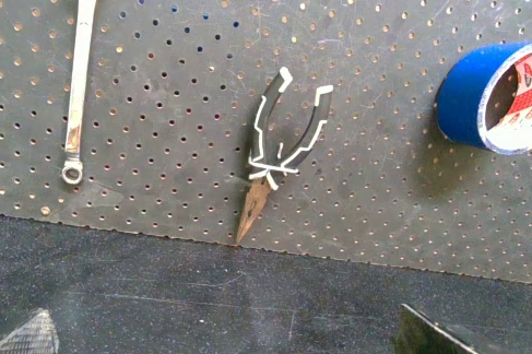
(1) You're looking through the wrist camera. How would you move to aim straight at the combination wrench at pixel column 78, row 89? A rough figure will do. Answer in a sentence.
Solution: Move 13 cm to the left and 2 cm up to align with the combination wrench at pixel column 78, row 89.
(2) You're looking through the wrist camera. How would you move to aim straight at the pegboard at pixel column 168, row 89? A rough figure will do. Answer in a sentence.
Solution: Move 6 cm to the left and 2 cm up to align with the pegboard at pixel column 168, row 89.
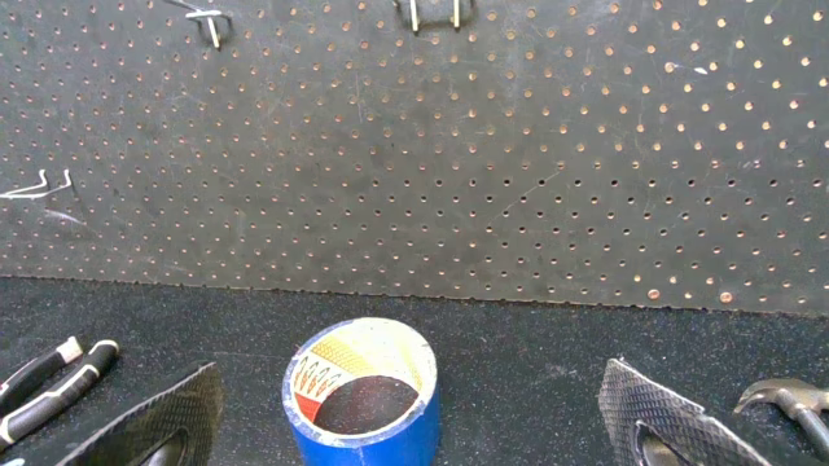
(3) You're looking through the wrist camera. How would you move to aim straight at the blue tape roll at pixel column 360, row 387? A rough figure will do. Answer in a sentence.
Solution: Move 4 cm to the left and 15 cm down to align with the blue tape roll at pixel column 360, row 387.
